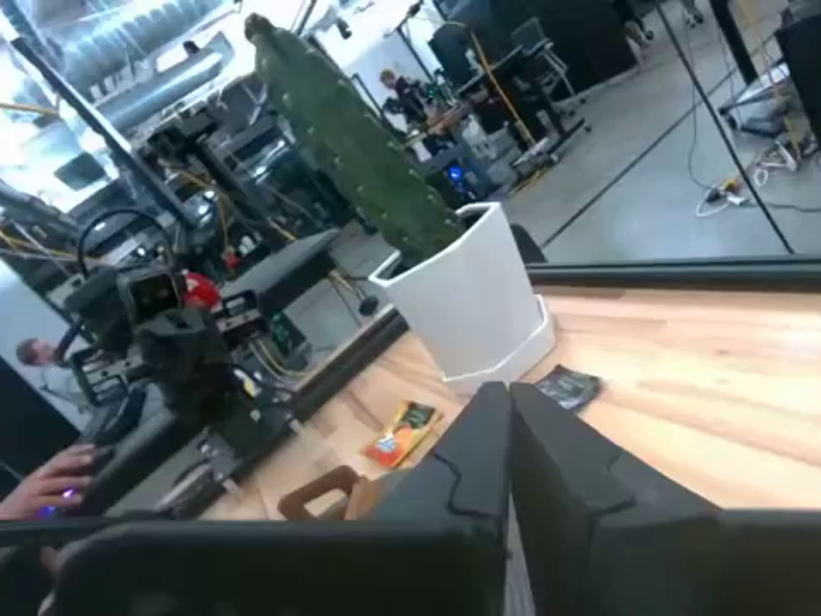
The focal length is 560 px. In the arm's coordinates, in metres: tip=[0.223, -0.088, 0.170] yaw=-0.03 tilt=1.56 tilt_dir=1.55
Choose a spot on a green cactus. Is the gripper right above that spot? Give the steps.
Green cactus: pixel (342, 136)
Going straight down, the gripper lands: below the picture
Gap right in the picture ≈ -0.077 m
Gap up in the picture ≈ 0.384 m
Picture right, in the arm's axes = (cos(yaw), sin(yaw)) = (cos(-0.03), sin(-0.03)) = (1.000, -0.030)
Picture up, in the arm's axes = (-sin(yaw), cos(yaw)) = (0.030, 1.000)
Move = gap right × picture right + gap up × picture up = -0.077 × (1.000, -0.030) + 0.384 × (0.030, 1.000) = (-0.065, 0.386) m
Goal = tip + move = (0.223, -0.088) + (-0.065, 0.386) = (0.158, 0.298) m
Distance to move = √((-0.065)² + 0.386²) = 0.391 m
Lined up (within 0.02 m)? 0.391 ≥ 0.02, so no
